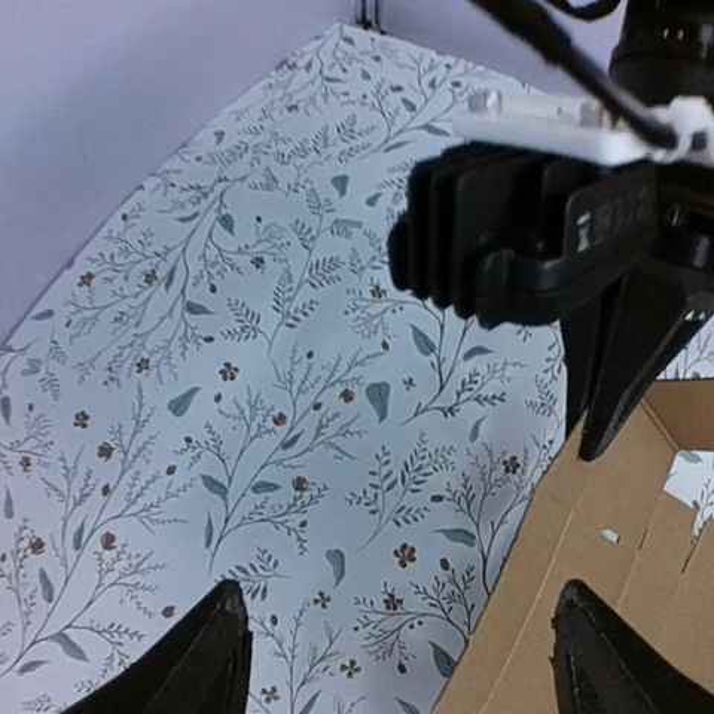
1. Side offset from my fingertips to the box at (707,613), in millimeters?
Around 232 mm right.
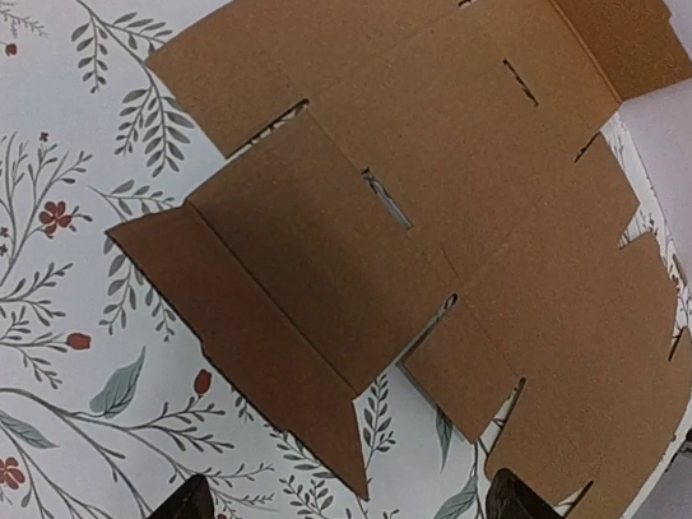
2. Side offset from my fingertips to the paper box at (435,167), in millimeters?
Around 39 mm right.
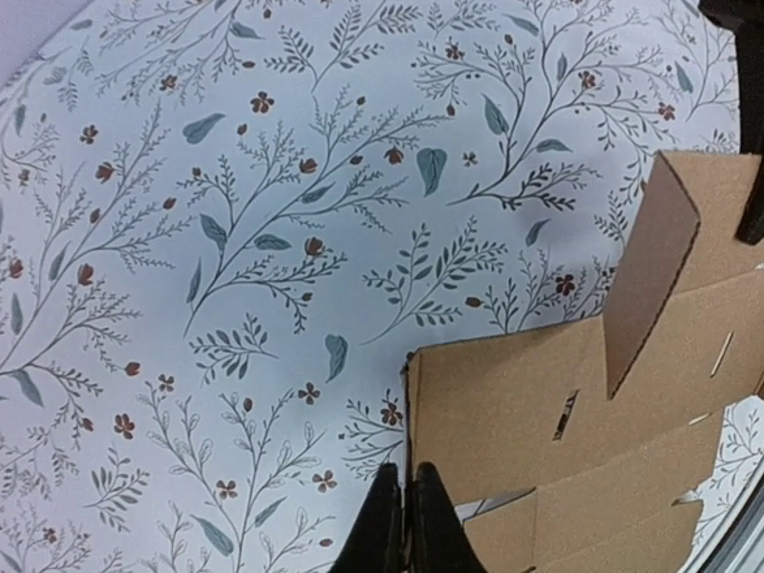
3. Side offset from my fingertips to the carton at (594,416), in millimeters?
Around 78 mm right.
